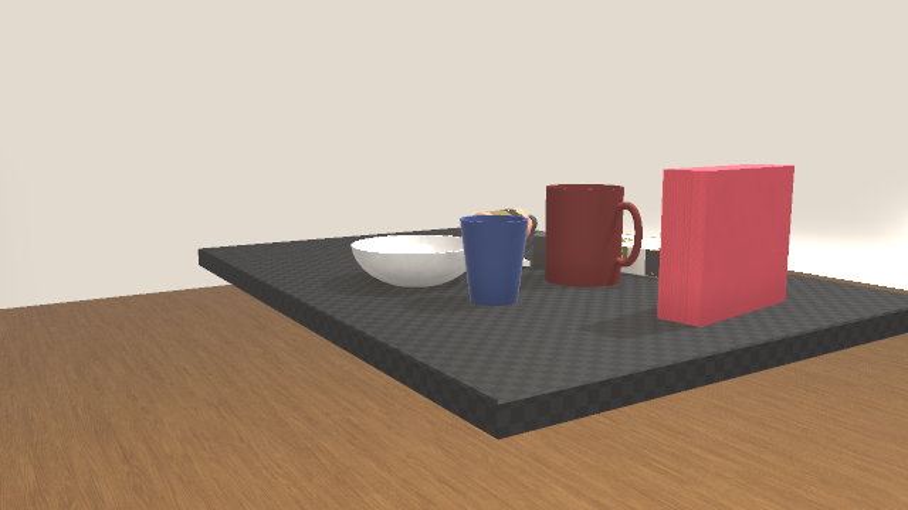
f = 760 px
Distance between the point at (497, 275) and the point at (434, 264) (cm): 9.9
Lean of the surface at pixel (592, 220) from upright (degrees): 0
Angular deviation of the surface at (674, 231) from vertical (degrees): 0
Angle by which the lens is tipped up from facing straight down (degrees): 81
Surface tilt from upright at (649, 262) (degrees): 0
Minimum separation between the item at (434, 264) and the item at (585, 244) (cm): 8.5
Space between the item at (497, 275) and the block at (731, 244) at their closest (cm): 14.7
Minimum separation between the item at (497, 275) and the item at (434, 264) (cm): 3.1
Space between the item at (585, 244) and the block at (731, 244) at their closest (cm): 10.5
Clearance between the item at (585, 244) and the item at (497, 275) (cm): 8.6
